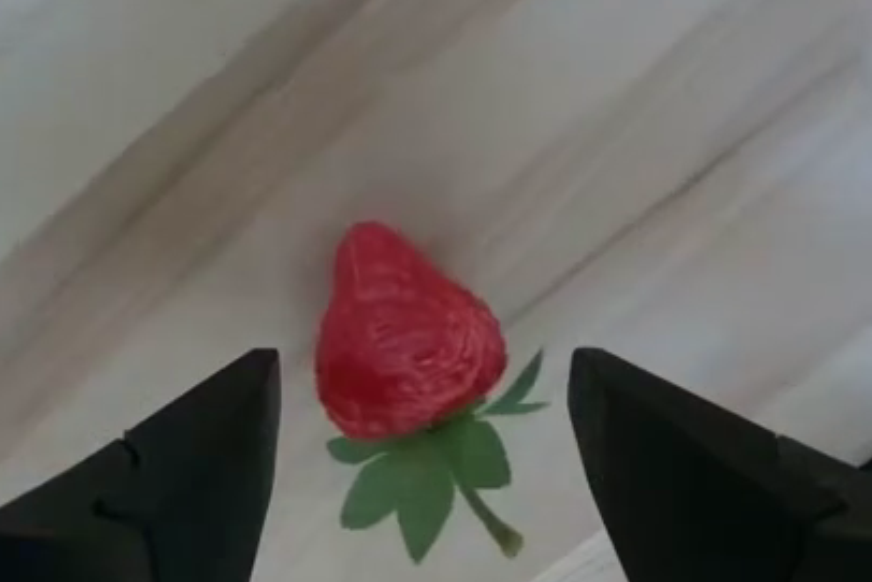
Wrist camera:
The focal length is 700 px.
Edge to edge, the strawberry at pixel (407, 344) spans three centimetres.
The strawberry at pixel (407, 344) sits ten centimetres from the camera.
